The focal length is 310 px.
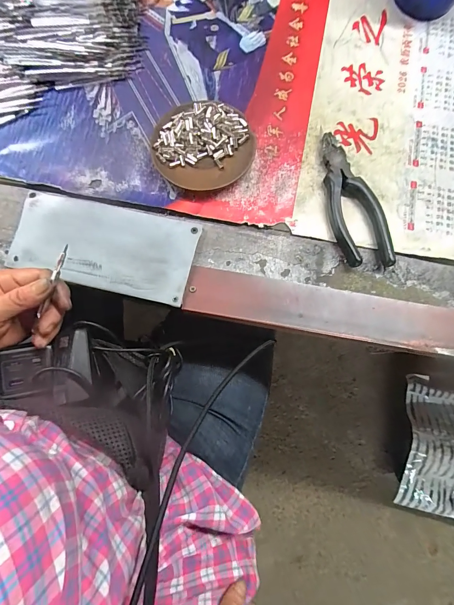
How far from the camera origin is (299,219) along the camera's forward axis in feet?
1.135

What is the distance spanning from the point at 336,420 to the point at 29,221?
2.906 feet

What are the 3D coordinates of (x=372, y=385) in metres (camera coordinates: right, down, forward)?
(0.427, 0.244, 0.903)

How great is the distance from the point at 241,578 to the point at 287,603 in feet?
2.333

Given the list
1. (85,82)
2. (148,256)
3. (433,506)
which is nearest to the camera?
(148,256)

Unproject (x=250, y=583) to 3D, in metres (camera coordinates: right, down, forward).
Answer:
(0.025, 0.297, 0.325)

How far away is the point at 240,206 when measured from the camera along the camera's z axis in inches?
13.79

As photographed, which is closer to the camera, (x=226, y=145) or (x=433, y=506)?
(x=226, y=145)

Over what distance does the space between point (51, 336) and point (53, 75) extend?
1.039 feet

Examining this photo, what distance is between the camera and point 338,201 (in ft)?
1.132

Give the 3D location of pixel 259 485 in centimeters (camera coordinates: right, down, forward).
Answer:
(9.2, 52.0, 87.2)

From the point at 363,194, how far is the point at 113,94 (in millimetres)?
326

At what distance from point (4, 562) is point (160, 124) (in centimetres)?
38.9

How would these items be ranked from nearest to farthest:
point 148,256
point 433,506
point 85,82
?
1. point 148,256
2. point 85,82
3. point 433,506

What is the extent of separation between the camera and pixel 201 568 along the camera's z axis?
0.314 meters

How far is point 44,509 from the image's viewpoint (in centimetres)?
16.9

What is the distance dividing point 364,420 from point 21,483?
0.913 m

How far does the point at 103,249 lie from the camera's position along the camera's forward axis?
0.334 meters

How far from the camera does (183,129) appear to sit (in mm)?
353

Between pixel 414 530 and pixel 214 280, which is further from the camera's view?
pixel 414 530

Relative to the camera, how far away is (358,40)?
39.2 cm

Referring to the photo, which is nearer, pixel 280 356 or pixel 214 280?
pixel 214 280

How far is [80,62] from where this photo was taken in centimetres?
37.1
